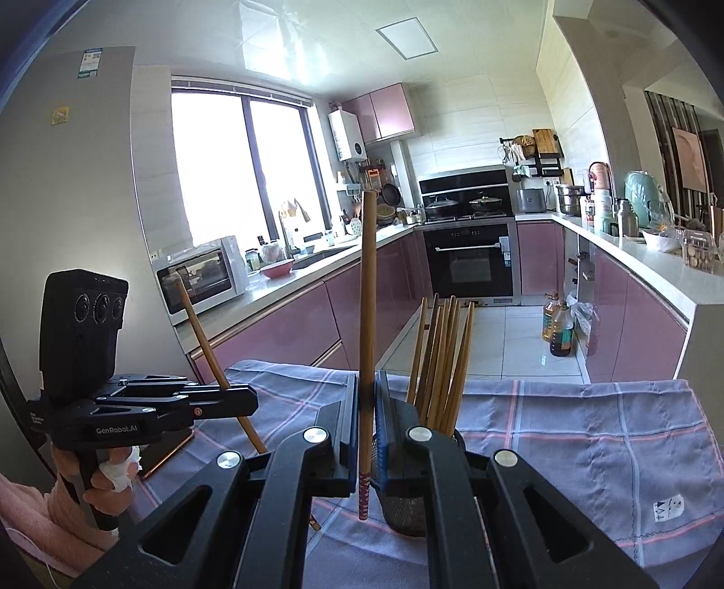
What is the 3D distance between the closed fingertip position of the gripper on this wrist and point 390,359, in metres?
1.850

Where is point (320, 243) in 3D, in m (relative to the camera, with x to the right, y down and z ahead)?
(-0.336, -0.526, 2.043)

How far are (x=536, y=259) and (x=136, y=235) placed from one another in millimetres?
2500

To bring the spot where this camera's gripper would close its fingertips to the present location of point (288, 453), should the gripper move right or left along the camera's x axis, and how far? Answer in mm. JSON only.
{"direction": "left", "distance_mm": 23}

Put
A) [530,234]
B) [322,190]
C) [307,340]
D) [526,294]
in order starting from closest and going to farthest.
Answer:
[307,340], [530,234], [526,294], [322,190]

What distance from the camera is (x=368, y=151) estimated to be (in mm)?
2653

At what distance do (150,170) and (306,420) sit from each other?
142.1 cm

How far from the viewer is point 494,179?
7.280 ft

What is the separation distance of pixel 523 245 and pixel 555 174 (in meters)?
0.933

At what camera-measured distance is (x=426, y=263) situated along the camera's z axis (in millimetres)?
2467

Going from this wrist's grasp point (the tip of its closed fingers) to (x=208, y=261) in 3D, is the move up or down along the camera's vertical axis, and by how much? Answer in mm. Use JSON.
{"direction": "up", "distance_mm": 233}

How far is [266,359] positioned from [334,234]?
169.2 centimetres

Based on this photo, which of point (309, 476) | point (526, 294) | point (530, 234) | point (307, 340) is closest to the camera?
point (309, 476)

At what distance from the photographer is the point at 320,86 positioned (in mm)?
1881

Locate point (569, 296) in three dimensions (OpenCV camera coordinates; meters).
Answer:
(1.434, -0.123, 1.563)

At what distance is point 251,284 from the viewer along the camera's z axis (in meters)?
1.250

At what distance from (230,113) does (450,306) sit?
2.129m

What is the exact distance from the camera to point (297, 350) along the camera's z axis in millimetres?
1122

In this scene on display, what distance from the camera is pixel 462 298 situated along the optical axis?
2449 mm

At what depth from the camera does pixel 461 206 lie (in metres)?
2.325

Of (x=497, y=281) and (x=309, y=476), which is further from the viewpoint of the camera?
(x=497, y=281)

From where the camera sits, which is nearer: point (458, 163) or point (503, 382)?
point (503, 382)

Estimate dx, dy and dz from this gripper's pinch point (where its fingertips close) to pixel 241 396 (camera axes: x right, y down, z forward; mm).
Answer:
(-80, 16, 30)

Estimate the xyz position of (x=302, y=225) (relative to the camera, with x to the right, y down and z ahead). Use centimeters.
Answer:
(-38.3, -54.0, 161.7)

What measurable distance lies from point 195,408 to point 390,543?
0.730ft

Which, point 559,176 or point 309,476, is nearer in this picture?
point 309,476

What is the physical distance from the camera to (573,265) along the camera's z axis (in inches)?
57.17
